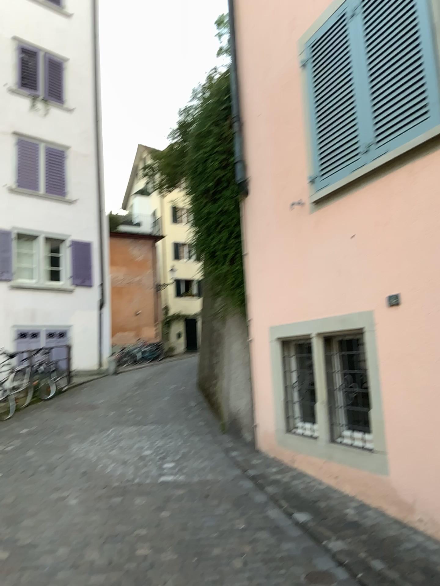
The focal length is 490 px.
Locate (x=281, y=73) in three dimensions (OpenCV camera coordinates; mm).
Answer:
(614, -2198, 4926)

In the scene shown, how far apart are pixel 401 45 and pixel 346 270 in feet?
5.44

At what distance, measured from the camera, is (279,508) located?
378 cm

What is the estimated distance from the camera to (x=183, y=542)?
10.7 ft

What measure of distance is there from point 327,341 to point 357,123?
1.81 m

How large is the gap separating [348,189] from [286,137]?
1149 millimetres

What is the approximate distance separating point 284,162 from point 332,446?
2722mm

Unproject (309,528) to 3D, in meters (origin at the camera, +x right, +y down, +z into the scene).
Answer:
(0.62, 1.66, 3.41)

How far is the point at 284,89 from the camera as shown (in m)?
4.87

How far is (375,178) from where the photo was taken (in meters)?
3.68

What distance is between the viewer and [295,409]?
489 cm

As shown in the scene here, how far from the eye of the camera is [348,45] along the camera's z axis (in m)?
3.93

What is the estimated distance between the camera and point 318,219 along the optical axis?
4.36m

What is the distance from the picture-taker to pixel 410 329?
3.28 m

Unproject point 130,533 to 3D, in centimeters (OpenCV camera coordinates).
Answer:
(-62, 168, 338)

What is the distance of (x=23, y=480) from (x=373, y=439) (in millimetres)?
3130

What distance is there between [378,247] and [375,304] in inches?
16.7

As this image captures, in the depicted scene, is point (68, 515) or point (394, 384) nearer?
point (394, 384)

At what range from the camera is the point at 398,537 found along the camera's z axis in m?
3.15
